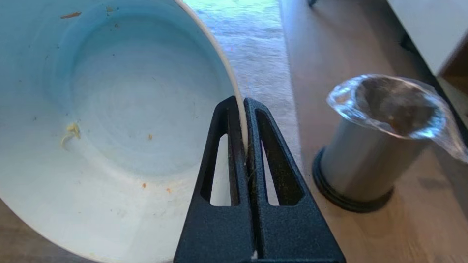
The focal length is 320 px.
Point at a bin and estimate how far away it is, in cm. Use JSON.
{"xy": [371, 156], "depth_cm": 73.3}
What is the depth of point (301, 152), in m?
1.002
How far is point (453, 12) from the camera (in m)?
1.020
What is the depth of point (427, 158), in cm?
99.3
